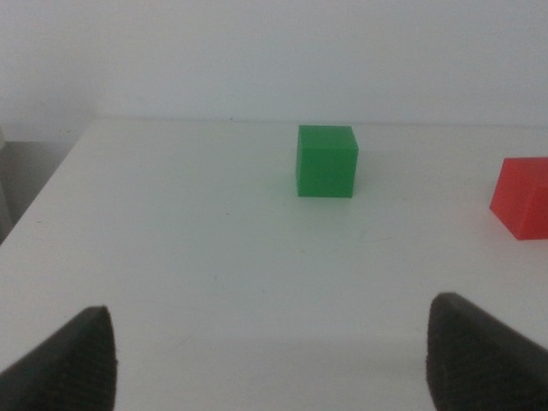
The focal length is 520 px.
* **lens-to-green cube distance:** 47.4 cm
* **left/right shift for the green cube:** right: 5.9 cm
